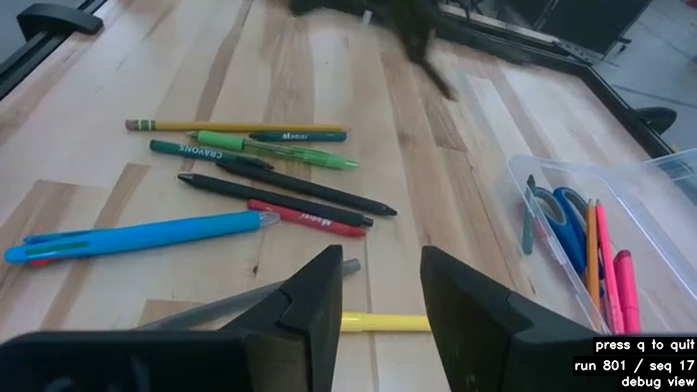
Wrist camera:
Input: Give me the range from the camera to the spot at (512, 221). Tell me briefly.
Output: Looks like 12.9 in.
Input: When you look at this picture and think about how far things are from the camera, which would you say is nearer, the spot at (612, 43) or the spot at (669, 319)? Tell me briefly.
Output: Should be the spot at (669, 319).
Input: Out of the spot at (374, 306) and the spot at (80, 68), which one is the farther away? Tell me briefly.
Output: The spot at (80, 68) is further away.
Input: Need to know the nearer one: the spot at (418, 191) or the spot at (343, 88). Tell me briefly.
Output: The spot at (418, 191) is closer to the camera.
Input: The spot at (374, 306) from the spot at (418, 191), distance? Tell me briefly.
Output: roughly 4.9 in
